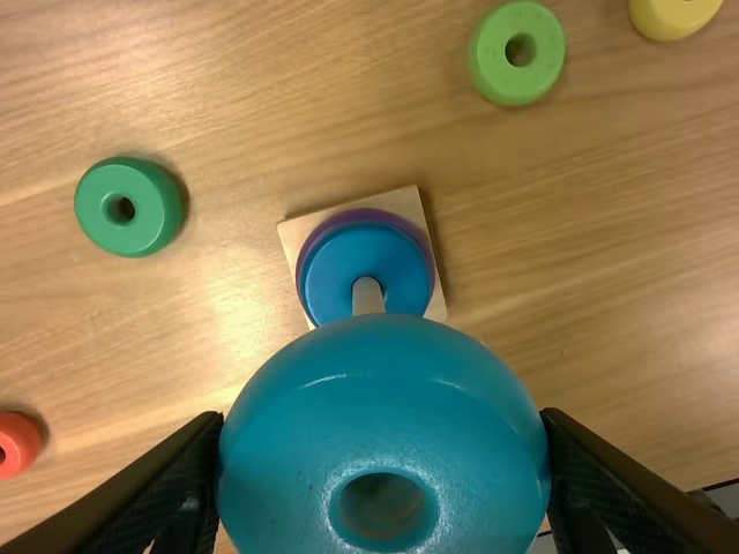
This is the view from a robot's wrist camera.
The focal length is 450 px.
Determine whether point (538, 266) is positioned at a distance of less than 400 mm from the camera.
yes
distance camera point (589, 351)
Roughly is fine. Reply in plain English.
I'd estimate 306 mm.
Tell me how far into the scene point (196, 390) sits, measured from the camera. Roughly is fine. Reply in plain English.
Looks like 304 mm.
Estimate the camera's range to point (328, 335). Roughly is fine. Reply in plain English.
Estimated at 84 mm.
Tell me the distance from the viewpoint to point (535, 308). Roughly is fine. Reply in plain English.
It's about 298 mm away.
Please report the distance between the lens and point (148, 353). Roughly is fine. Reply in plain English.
296 mm from the camera.
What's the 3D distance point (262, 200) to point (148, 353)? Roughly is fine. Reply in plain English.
129 mm
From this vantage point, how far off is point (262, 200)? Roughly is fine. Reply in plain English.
275 mm, roughly.
